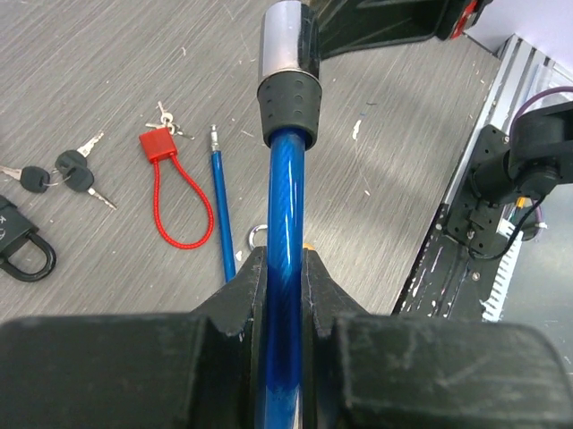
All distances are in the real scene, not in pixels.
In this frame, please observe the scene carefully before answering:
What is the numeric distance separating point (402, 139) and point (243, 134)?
0.223m

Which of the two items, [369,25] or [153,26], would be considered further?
[153,26]

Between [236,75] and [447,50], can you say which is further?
[447,50]

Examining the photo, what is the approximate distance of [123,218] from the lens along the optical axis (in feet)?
1.236

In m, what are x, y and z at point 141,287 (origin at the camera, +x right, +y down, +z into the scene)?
(-0.151, 0.074, 0.363)

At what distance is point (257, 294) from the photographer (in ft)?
0.308

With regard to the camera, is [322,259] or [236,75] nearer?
[322,259]

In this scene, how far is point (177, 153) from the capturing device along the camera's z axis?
40.3 centimetres

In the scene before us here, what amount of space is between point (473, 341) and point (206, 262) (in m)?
0.370

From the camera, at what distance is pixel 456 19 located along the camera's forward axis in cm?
18.1

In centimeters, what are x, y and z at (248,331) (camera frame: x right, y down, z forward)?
(-0.8, 2.3, 7.1)

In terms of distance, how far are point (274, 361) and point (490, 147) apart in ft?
1.732

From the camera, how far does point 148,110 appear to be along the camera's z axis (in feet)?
1.362

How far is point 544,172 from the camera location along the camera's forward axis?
36.8cm

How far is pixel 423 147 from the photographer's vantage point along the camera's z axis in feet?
1.633

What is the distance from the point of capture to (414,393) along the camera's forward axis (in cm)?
3.1

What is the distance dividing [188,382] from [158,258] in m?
0.362

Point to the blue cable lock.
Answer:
[285, 197]
